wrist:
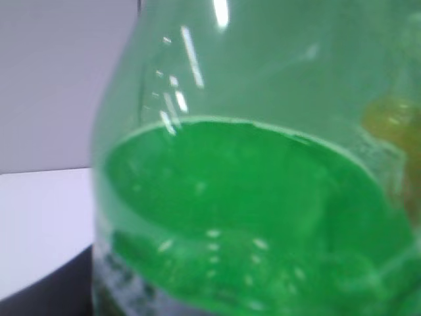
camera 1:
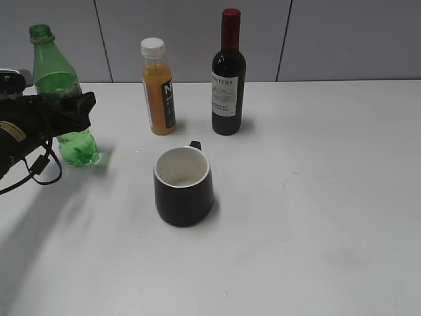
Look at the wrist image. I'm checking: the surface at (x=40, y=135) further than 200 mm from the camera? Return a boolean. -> True
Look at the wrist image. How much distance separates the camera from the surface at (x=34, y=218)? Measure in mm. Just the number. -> 244
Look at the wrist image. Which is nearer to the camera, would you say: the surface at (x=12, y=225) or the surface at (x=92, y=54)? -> surface at (x=12, y=225)
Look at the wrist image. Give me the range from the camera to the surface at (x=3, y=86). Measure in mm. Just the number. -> 291
